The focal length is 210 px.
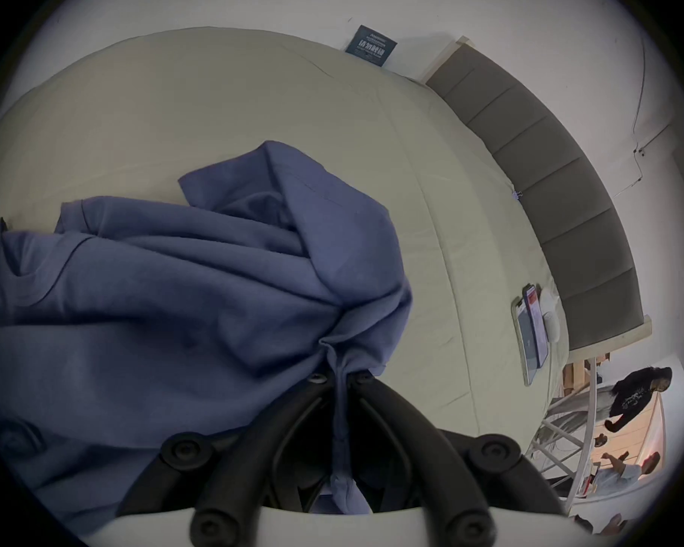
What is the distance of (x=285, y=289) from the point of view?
0.357ft

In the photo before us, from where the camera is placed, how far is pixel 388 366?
0.128m

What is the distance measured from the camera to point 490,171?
41.0cm

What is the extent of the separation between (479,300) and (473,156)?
395mm

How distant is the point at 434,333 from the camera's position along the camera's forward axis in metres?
0.156

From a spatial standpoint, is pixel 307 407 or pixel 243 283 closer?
pixel 307 407

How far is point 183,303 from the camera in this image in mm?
83

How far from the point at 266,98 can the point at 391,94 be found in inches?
11.91

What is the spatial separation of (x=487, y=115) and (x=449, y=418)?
2.651ft

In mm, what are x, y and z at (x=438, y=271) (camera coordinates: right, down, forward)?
(88, -2, 183)

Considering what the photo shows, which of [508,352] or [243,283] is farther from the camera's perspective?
[508,352]

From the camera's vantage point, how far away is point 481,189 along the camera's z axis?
328 millimetres

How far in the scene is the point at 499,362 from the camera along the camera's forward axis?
195 mm

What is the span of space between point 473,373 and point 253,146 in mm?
273

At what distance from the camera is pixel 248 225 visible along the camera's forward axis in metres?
0.108

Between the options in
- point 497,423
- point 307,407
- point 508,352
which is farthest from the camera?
point 508,352

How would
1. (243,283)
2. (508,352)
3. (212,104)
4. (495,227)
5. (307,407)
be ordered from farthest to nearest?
(495,227) > (508,352) > (212,104) > (243,283) > (307,407)

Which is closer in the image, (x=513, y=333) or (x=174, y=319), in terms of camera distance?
(x=174, y=319)

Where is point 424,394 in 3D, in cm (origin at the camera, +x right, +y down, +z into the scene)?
(6.0, 8.8, 13.3)

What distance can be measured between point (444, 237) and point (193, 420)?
24.7cm

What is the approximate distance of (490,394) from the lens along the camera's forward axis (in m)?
0.171

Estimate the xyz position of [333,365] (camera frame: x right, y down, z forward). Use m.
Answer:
(-0.004, 0.045, 0.098)

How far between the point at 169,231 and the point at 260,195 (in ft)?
0.184
